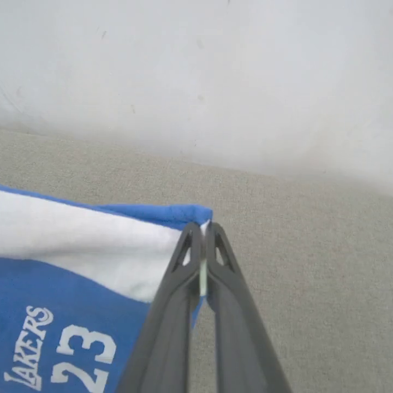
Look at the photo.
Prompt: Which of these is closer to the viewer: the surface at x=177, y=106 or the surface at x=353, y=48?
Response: the surface at x=353, y=48

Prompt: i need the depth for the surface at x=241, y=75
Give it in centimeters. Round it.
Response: roughly 41cm

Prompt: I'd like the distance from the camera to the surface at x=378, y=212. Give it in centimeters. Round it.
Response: roughly 39cm

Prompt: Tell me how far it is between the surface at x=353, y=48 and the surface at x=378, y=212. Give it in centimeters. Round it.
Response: roughly 23cm

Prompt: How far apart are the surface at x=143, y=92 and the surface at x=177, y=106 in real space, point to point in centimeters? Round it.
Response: roughly 6cm

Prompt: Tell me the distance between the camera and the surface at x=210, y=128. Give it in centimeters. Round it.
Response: roughly 49cm

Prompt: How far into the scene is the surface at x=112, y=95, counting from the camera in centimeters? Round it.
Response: roughly 48cm

